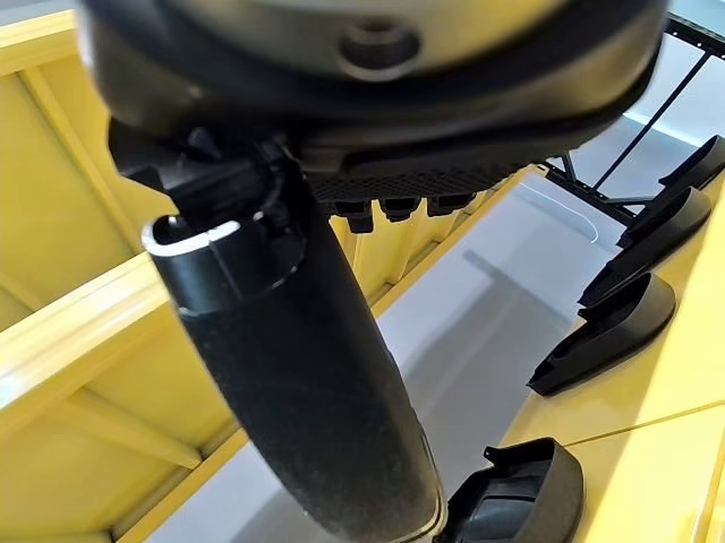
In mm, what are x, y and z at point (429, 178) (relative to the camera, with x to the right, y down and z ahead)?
(12, -19, 63)

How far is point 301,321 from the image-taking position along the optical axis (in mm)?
55

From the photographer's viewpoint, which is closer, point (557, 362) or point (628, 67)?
point (628, 67)

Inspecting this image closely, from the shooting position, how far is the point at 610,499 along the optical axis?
10.58 inches

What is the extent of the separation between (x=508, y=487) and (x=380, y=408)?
42.3 centimetres

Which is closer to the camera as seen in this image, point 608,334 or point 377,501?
point 377,501

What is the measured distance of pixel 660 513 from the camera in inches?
8.64

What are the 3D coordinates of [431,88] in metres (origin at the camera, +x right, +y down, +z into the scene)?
(0.009, -0.026, 0.046)

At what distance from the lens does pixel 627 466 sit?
0.28 metres

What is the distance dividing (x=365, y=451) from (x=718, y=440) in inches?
11.32

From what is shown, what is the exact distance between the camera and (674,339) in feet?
1.15

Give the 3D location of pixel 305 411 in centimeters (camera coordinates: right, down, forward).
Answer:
(-1.0, 2.3, 6.0)

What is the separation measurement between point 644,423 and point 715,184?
547 millimetres

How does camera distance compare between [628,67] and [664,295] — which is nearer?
[628,67]

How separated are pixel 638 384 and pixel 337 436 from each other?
417 millimetres

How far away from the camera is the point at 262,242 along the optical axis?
0.167 ft

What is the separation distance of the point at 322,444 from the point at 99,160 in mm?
496

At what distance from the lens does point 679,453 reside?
242mm

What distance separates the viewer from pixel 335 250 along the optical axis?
6.0cm

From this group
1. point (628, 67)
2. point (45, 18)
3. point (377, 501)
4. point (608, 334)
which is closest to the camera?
point (628, 67)

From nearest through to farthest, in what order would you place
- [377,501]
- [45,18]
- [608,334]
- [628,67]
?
[628,67] → [377,501] → [45,18] → [608,334]

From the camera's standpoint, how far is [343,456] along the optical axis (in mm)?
67
